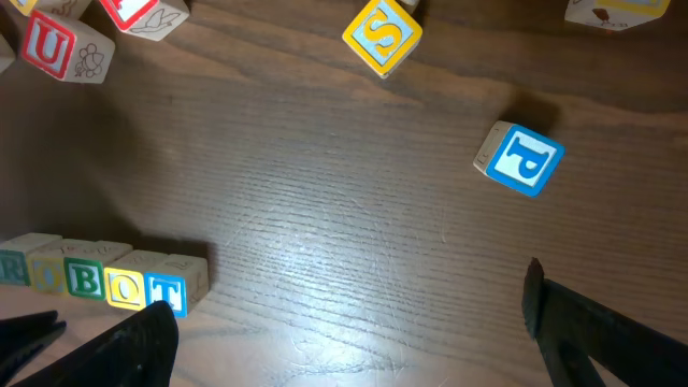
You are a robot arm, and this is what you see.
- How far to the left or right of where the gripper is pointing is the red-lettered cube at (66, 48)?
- From here, 15.7 centimetres to the left.
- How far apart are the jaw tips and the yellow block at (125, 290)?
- It measures 20.5 centimetres.
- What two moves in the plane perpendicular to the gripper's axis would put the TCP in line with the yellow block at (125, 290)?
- It's 14.7 centimetres to the left and 8.7 centimetres down.
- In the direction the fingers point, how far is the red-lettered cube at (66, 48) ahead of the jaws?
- About 14.0 centimetres along the axis.
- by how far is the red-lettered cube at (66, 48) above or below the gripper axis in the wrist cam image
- Around 6.4 centimetres up, I think.
